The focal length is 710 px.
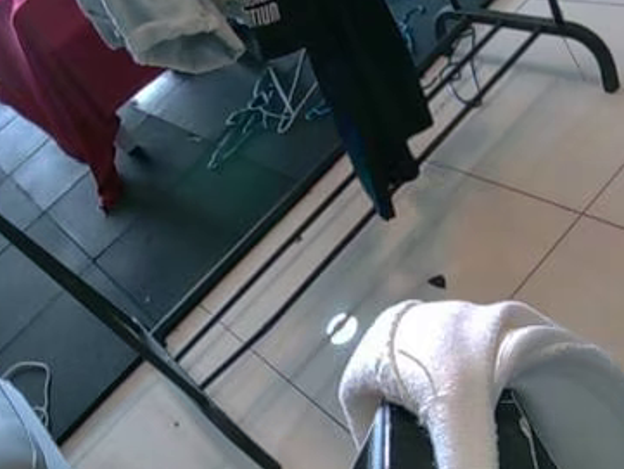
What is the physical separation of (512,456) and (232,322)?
136.2cm

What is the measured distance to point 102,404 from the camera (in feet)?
4.82

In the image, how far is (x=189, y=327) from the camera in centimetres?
146.8

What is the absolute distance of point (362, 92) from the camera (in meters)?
1.15

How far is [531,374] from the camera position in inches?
3.65

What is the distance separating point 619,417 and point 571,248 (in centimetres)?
112.2

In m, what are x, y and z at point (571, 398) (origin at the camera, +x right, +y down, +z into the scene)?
(0.038, 0.024, 0.099)

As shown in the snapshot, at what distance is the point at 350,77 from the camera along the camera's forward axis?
1.13 metres

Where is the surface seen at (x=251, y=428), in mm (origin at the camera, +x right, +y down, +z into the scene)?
(-104, 336, 1215)

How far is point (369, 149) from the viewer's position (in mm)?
1197

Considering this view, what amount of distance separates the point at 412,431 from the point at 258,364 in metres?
1.25

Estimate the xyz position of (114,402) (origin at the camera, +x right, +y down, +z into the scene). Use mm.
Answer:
(-397, 342, 1456)

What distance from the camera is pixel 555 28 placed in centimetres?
140.7

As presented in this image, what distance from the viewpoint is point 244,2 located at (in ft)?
3.15

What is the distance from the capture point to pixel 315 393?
3.939ft

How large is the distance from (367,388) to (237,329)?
1316mm

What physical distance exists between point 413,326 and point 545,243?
1157 millimetres

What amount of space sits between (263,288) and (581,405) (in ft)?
4.45
